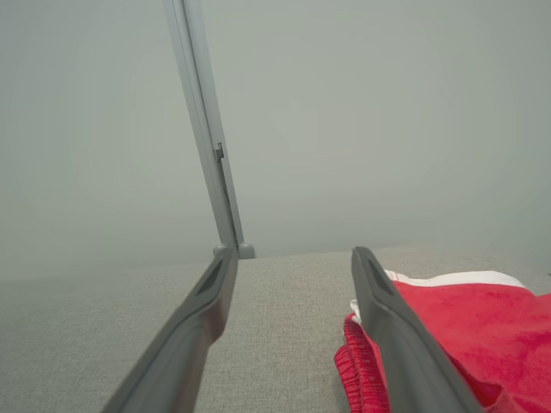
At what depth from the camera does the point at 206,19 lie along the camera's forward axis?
603mm

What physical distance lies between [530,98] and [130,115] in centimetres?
90.1

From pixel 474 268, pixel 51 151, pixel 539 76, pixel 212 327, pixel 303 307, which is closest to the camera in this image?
pixel 212 327

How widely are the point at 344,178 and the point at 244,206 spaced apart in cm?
26.3

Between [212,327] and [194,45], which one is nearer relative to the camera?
[212,327]

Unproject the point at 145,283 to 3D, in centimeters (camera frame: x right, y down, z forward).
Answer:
(-18.4, 10.8, 39.4)

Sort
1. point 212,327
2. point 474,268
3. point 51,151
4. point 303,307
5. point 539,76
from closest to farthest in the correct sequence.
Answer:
1. point 212,327
2. point 303,307
3. point 474,268
4. point 539,76
5. point 51,151

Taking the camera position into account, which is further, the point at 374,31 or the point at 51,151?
the point at 51,151

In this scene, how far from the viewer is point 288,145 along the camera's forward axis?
0.68 metres

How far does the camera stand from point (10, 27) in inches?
24.75

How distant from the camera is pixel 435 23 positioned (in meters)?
0.57

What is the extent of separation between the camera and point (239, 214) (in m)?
0.75

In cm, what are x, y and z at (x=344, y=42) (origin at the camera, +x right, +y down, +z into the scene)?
(13.9, -33.7, 59.6)

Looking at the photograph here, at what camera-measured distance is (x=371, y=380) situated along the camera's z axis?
0.16 metres

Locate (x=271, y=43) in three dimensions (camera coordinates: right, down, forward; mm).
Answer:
(-10, -337, 609)

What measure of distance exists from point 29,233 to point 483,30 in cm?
122.5

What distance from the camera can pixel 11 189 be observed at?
2.494 ft

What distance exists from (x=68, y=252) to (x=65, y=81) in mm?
459

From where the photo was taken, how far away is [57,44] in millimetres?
637

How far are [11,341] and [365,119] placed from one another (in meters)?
0.69

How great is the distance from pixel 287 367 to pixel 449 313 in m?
0.14

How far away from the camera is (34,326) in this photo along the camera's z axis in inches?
12.83

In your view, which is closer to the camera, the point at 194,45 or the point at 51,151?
the point at 194,45
